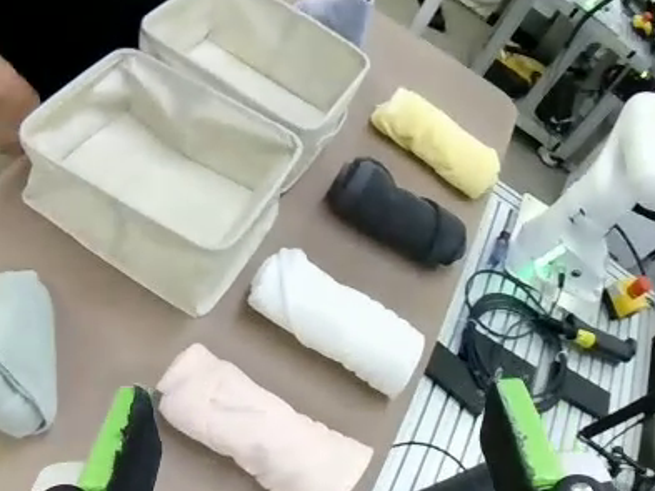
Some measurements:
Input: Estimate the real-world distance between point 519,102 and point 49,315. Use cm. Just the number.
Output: 260.0
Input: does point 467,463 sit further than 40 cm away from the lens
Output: yes
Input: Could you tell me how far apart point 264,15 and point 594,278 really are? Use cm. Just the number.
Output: 80.1
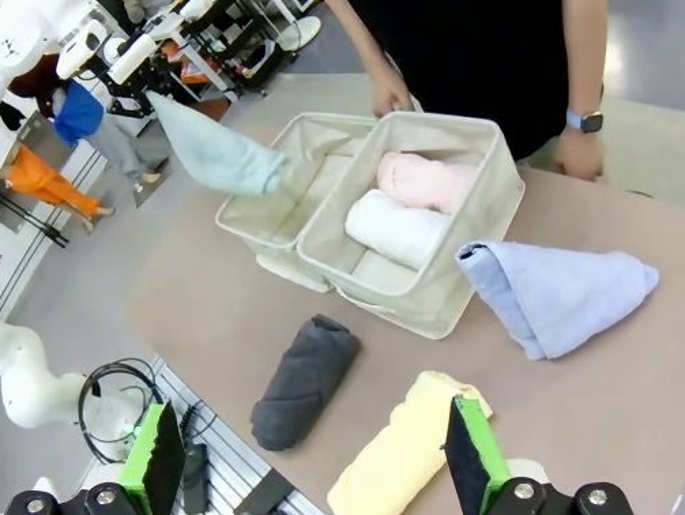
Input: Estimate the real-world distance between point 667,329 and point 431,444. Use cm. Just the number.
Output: 32.2
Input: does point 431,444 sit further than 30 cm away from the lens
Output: yes
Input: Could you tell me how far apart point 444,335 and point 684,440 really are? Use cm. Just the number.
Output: 36.5
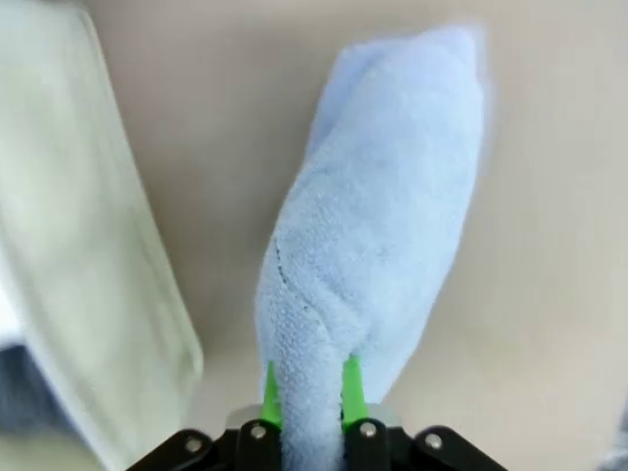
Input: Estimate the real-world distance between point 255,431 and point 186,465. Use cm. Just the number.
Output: 2.0
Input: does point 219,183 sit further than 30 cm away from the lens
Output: no
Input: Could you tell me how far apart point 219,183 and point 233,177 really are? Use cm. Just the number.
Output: 1.0
